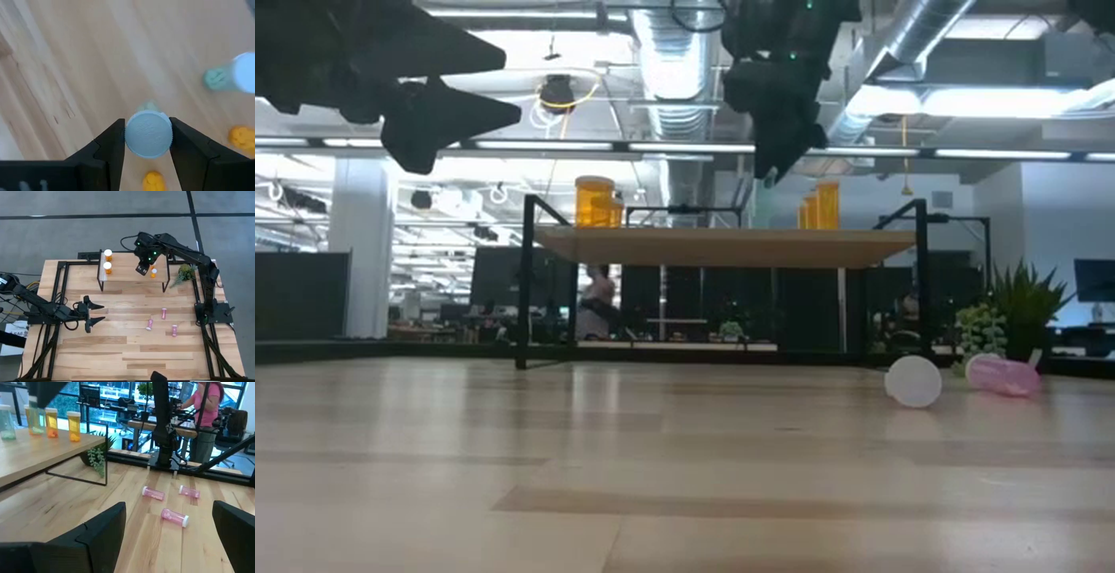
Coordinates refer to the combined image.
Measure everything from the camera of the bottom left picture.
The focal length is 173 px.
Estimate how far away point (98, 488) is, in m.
0.501
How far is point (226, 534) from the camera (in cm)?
9.0
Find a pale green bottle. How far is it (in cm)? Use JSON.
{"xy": [3, 422], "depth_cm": 31.8}
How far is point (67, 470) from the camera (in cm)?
57.7
